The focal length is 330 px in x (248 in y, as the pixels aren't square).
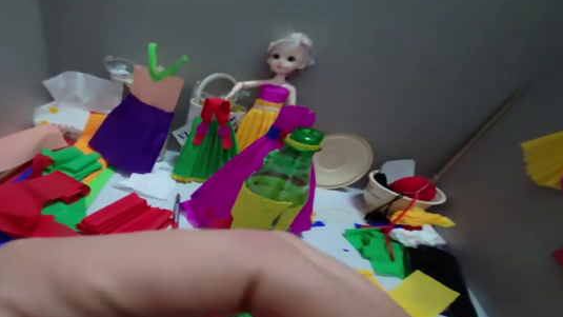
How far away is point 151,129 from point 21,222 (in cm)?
28.4

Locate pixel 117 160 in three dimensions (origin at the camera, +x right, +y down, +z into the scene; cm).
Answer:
(-27.7, -0.4, 54.0)

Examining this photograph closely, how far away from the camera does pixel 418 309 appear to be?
1.398 ft

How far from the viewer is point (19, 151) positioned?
43.8 cm

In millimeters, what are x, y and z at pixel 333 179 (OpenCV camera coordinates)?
(102, 58, 724)

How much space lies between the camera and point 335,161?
0.718 m

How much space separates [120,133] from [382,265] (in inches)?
19.49

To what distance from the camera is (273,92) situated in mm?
589

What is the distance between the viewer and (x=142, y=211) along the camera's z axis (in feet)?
1.422

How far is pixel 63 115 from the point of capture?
58.7cm

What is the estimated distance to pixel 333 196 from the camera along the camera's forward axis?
718mm

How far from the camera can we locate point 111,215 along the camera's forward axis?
0.386m

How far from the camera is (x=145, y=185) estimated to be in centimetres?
51.8

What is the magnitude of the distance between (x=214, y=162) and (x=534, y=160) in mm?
437

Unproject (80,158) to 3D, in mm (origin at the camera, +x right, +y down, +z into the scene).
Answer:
(-329, -11, 510)
